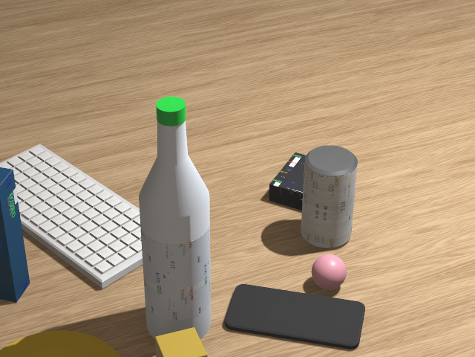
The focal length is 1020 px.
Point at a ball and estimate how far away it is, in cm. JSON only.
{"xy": [329, 271], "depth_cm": 122.3}
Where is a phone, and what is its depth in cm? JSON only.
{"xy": [296, 316], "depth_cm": 119.9}
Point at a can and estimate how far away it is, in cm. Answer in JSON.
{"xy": [328, 196], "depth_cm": 126.1}
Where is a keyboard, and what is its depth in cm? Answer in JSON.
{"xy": [76, 216], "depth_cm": 134.3}
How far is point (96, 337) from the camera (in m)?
1.180
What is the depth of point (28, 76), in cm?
166.9
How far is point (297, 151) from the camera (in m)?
1.497
